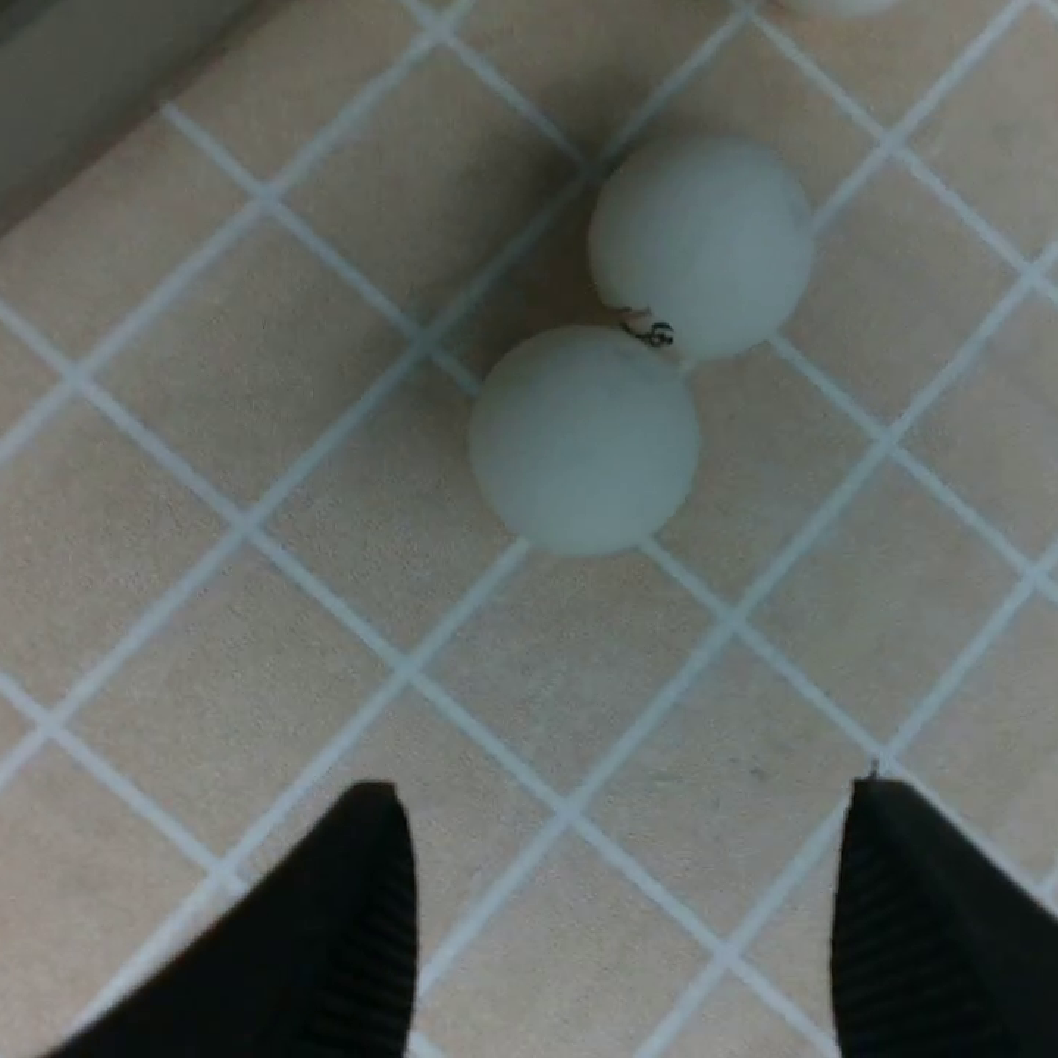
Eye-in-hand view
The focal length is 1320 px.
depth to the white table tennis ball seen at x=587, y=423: 8.4 inches
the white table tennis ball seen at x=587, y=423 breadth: 1.5 inches
